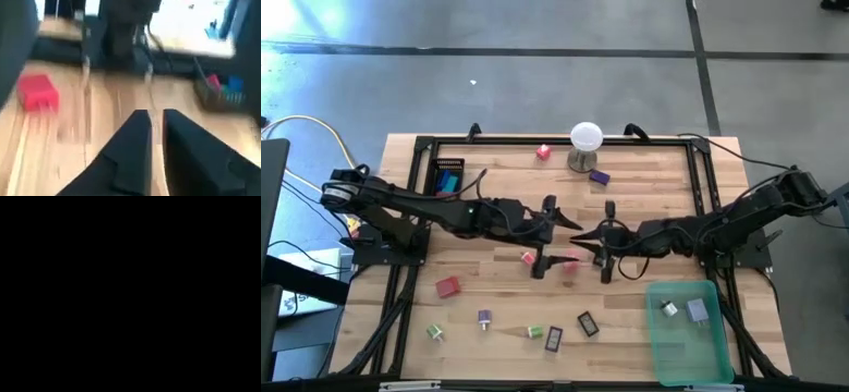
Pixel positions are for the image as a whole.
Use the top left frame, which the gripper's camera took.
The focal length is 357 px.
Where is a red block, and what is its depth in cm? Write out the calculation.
Location: (36, 93)
Edge pixels: (36, 72), (40, 113)
Size in pixels = sqrt((40 - 36)^2 + (113 - 72)^2) = 41 px
Physical size ≈ 6.0 cm
Depth = focal length * physical size / size in pixels = 357 * 6.0 / 41 = 52.2 cm
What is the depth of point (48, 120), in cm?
47.8
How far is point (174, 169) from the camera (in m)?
0.088
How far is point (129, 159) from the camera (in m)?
0.072
